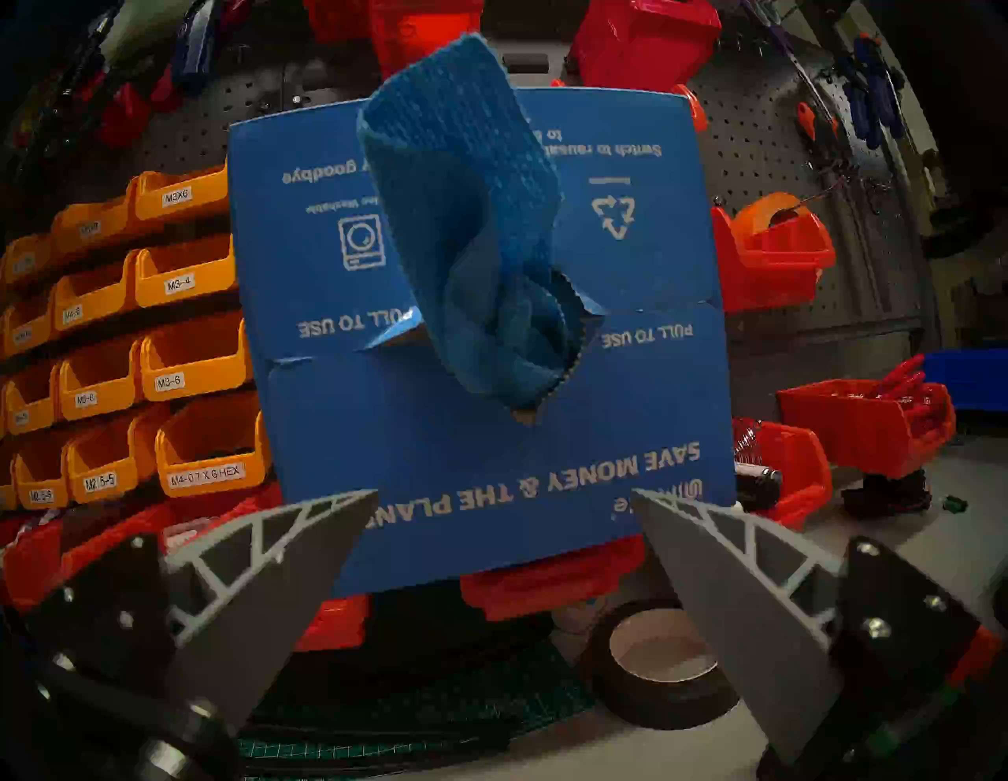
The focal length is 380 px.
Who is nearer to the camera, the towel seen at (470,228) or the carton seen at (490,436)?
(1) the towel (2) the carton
1

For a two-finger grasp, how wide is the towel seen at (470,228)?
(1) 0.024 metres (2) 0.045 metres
2

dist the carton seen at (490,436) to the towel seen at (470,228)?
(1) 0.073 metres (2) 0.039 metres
1

